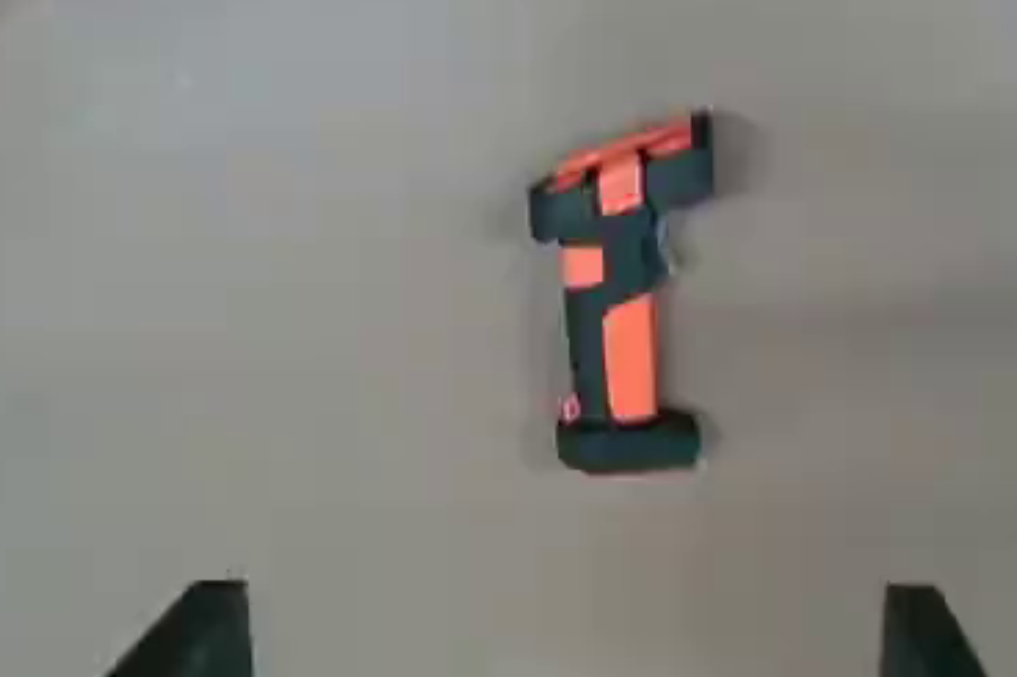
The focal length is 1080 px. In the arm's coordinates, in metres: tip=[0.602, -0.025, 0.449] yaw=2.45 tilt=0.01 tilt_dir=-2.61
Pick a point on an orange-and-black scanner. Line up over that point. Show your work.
Orange-and-black scanner: pixel (609, 194)
Spot straight below the gripper: (622, 262)
Error right in the picture ≈ -0.007 m
Error up in the picture ≈ 0.036 m
Picture right, in the arm's axes = (cos(yaw), sin(yaw)) = (cos(2.45), sin(2.45)) = (-0.770, 0.638)
Picture up, in the arm's axes = (-sin(yaw), cos(yaw)) = (-0.638, -0.770)
Move = error right · picture right + error up · picture up = -0.007 · (-0.770, 0.638) + 0.036 · (-0.638, -0.770) = (-0.018, -0.032) m
Goal = tip + move = (0.602, -0.025) + (-0.018, -0.032) = (0.584, -0.057) m
Length of the move = √((-0.018)² + (-0.032)²) = 0.037 m
Lined up before the move (within 0.02 m)? 0.037 ≥ 0.02, so no
